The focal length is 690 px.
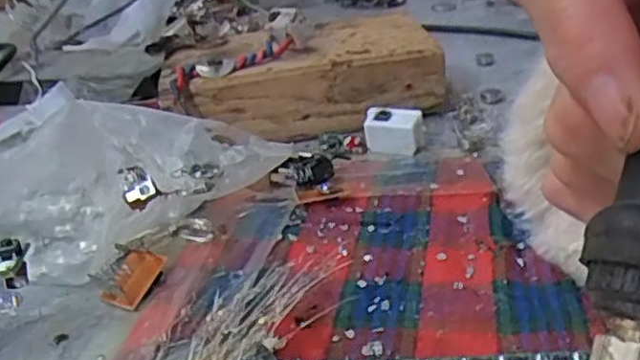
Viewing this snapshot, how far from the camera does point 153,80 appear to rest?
429 millimetres

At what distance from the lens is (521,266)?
0.238m

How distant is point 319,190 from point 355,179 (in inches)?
0.93

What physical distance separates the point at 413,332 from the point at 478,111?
186mm

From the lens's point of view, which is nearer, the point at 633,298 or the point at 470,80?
the point at 633,298

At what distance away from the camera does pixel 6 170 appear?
293 mm

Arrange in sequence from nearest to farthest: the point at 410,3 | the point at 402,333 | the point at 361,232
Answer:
the point at 402,333 → the point at 361,232 → the point at 410,3

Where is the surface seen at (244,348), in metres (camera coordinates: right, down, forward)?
(-0.021, 0.047, 0.195)

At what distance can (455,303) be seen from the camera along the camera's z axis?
0.225 meters

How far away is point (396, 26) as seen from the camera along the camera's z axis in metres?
0.394

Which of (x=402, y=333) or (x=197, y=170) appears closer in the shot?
(x=402, y=333)

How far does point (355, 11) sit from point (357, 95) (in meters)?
0.269

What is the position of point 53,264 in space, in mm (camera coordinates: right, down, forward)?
(-103, 33, 266)

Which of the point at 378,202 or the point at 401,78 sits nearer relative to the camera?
the point at 378,202

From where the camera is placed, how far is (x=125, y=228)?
0.250m

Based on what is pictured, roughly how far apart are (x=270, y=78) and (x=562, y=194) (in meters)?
0.203

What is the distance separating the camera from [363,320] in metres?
0.222

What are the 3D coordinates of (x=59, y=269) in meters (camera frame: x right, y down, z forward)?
(-0.100, 0.034, 0.264)

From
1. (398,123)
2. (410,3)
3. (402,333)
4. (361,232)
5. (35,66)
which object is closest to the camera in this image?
(402,333)

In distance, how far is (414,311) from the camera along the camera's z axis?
0.732 feet

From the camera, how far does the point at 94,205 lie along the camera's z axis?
0.974ft

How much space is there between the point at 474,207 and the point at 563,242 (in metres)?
0.070

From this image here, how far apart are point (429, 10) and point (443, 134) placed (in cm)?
25.5
